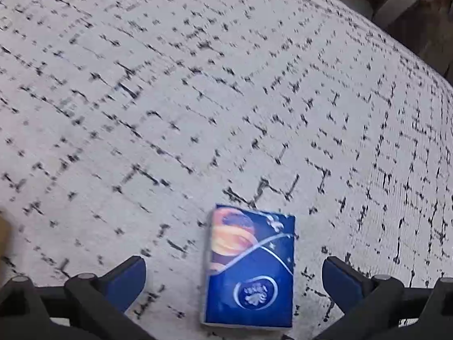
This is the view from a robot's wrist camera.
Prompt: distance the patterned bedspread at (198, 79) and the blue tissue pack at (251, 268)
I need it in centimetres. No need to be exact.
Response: 16

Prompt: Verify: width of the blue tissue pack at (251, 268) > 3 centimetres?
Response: Yes

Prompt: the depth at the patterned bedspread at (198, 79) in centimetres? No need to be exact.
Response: 24

